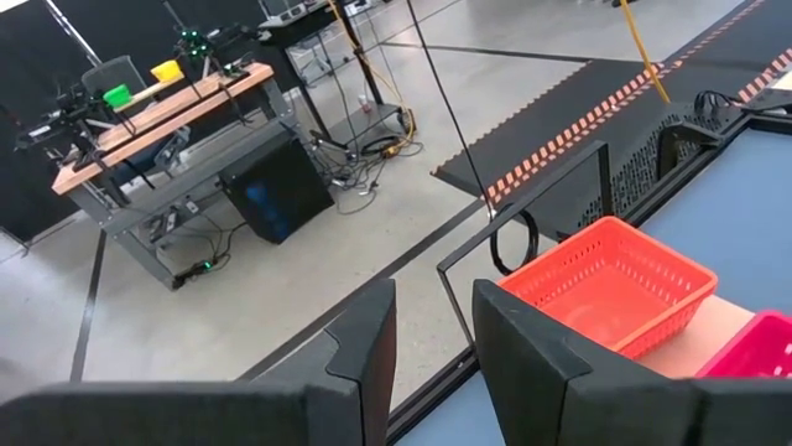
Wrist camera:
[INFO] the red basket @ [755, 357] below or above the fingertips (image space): below
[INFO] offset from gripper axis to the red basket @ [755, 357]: 9.8 inches to the right; 5.2 inches down
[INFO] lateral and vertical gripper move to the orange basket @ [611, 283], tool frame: 7.8 inches to the right; 5.1 inches down
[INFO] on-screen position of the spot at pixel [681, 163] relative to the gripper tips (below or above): above
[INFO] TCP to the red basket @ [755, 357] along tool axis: 5.7 inches
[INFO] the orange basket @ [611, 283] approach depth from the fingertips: 9.9 inches
